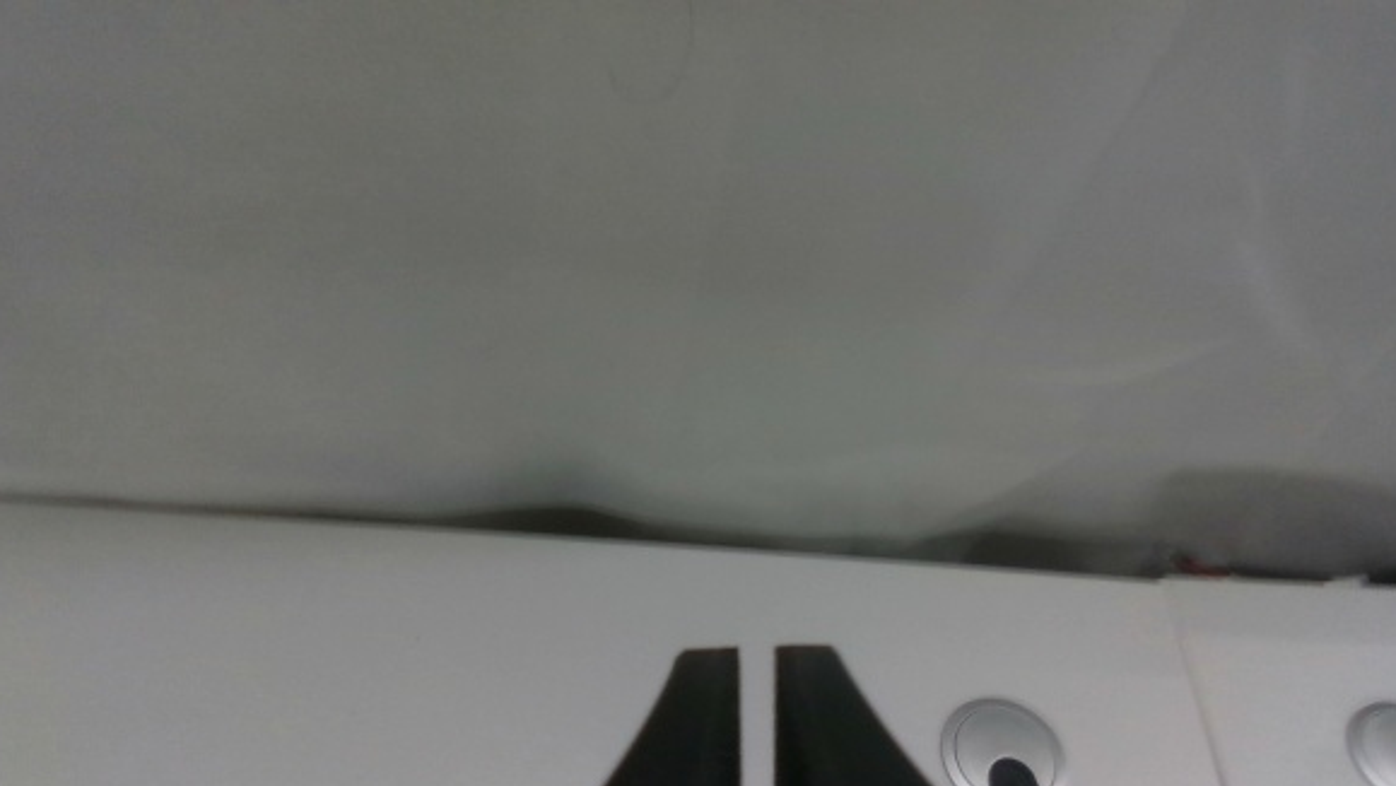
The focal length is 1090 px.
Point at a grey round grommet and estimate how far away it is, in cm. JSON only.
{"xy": [1001, 751], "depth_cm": 49.4}
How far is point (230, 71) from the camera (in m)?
0.360
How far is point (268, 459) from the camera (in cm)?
51.6
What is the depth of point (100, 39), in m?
0.348
